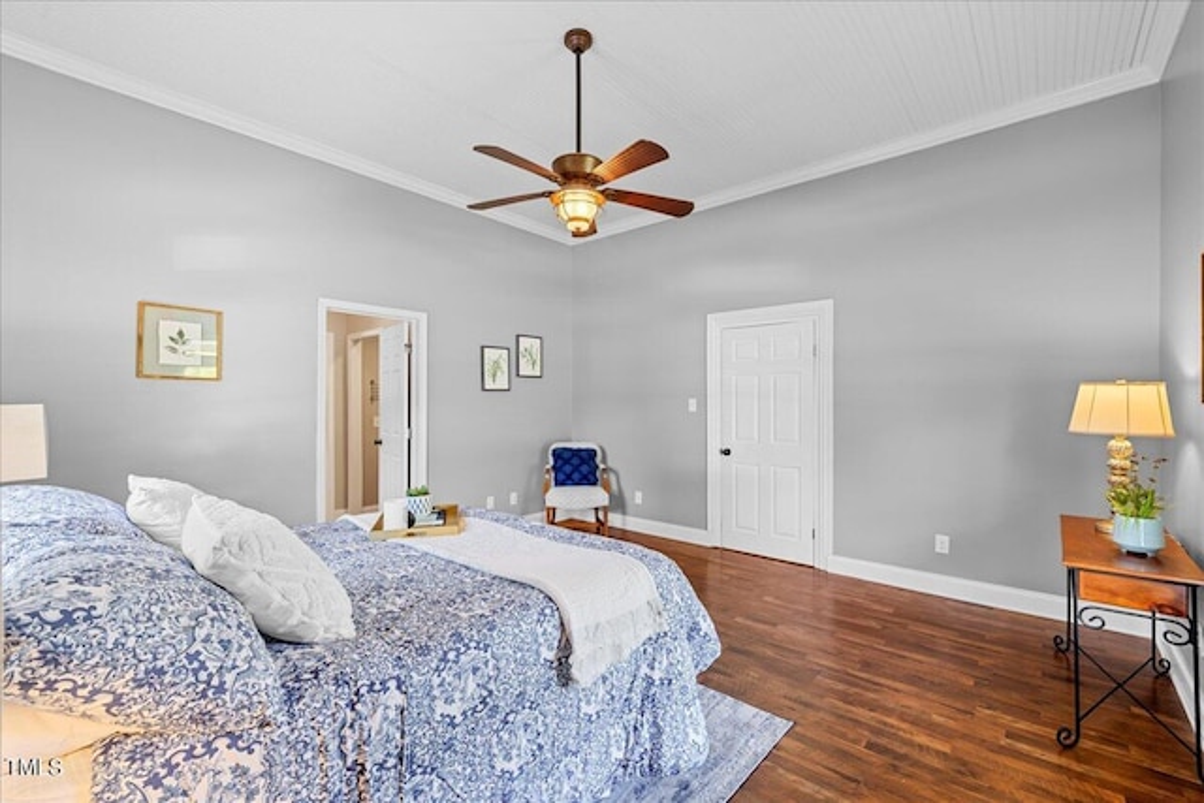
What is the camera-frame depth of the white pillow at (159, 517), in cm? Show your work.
Opposite edges: (127, 480), (191, 505)
Actual size across the line of sight ≈ 24.0 cm
Size in pixels = √((191 − 127)² + (505 − 480)²) = 69 px
Focal length ≈ 540 px
Distance = focal length × actual size / size in pixels = 540 × 24.0 / 69 = 187.8 cm
